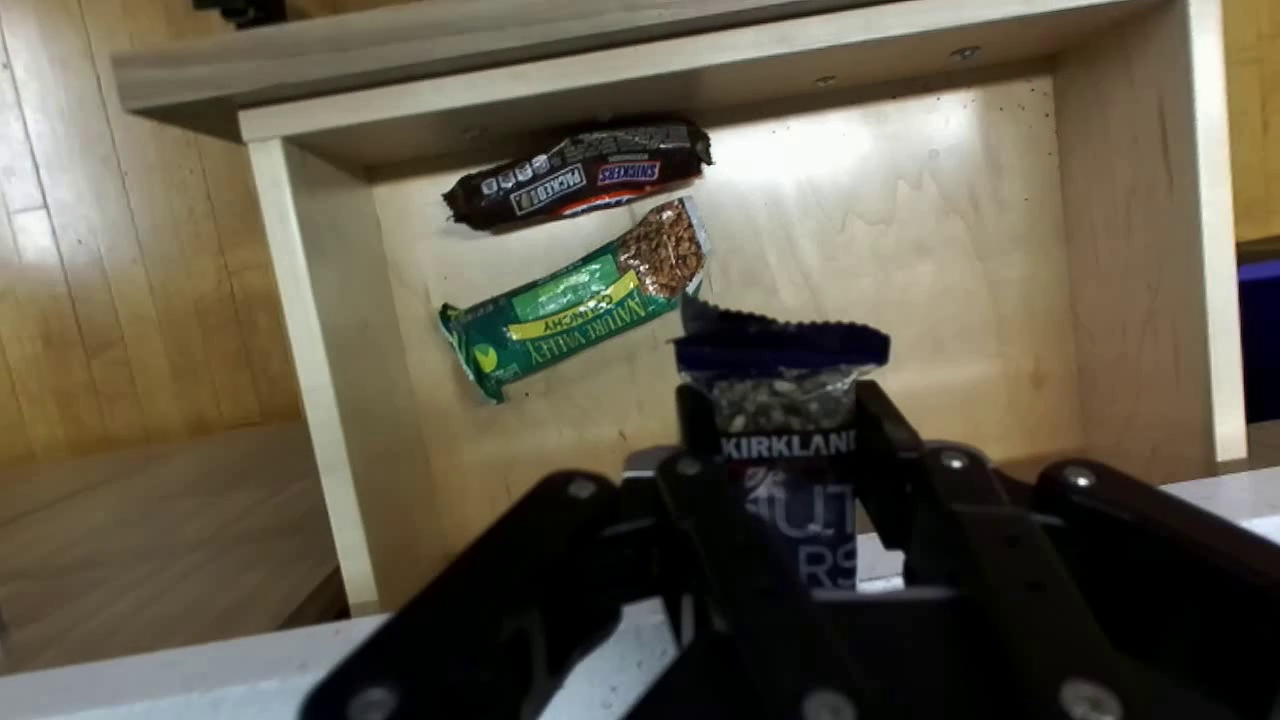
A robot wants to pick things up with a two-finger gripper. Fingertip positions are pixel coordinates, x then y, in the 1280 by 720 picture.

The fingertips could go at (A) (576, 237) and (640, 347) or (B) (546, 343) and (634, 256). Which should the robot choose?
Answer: A

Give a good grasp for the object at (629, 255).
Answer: [[560, 245], [613, 357]]

